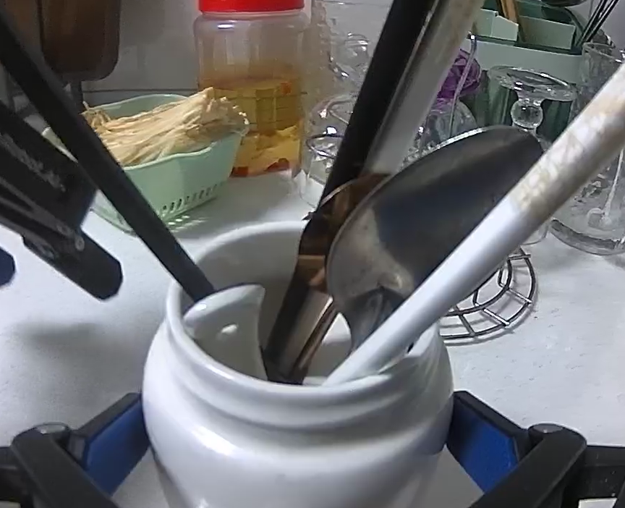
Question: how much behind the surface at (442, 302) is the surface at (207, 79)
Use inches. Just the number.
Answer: 13.9

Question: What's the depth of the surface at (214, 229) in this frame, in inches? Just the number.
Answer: 15.1

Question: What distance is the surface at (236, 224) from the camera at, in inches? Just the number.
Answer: 15.3

